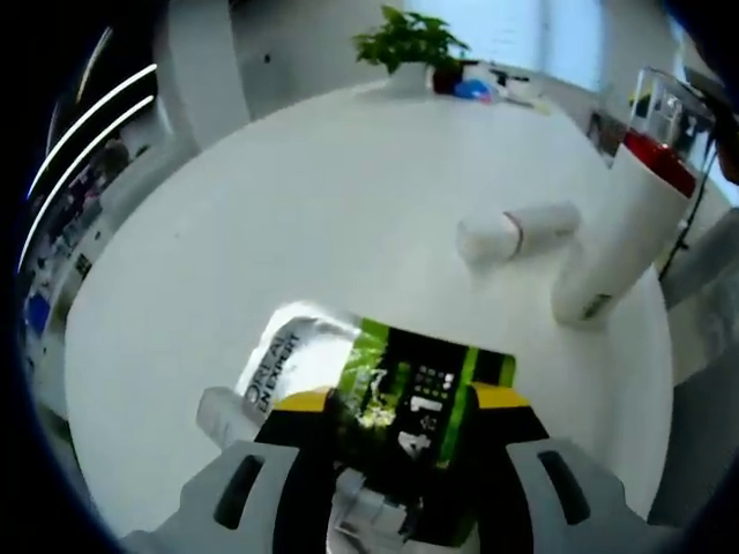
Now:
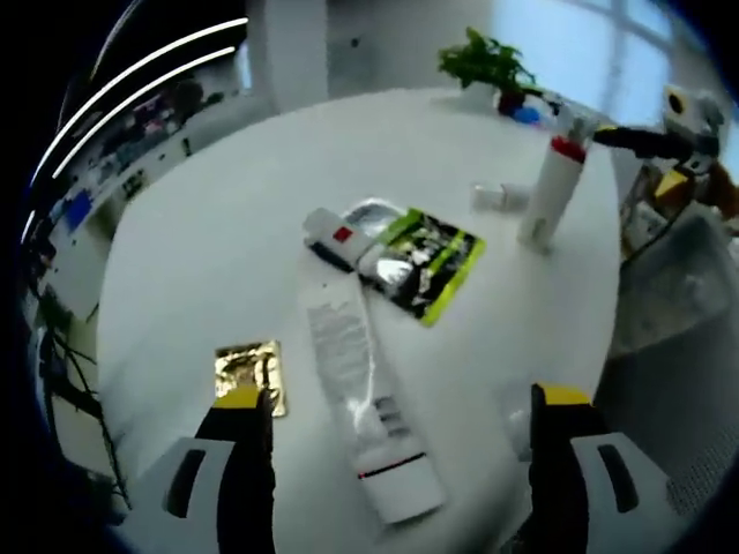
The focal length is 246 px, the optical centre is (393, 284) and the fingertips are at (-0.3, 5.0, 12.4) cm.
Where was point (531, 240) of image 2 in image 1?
[582, 321]
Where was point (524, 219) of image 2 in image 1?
[563, 282]
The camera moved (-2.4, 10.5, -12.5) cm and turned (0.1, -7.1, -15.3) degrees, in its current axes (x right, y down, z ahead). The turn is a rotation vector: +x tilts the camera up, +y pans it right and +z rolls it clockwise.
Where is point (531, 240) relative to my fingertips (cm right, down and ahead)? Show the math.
Match in image 1: (582, 321)
Lens distortion: too large to triangulate
Depth by eye ≈ 23.4 cm
Right of the camera ≈ 15.0 cm
Down from the camera ≈ -4.8 cm
From the fingertips = (right, down, depth) − fingertips = (15.0, -4.8, 23.4) − (-0.3, 5.0, 12.4) = (15.3, -9.8, 11.0) cm
Is that point where the fingertips would close? no
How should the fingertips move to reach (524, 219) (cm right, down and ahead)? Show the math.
Match in image 1: (563, 282)
Lens distortion: too large to triangulate
Depth by eye ≈ 23.3 cm
Right of the camera ≈ 14.3 cm
Down from the camera ≈ -7.0 cm
From the fingertips = (right, down, depth) − fingertips = (14.3, -7.0, 23.3) − (-0.3, 5.0, 12.4) = (14.6, -12.0, 10.9) cm
Is that point where the fingertips would close? no
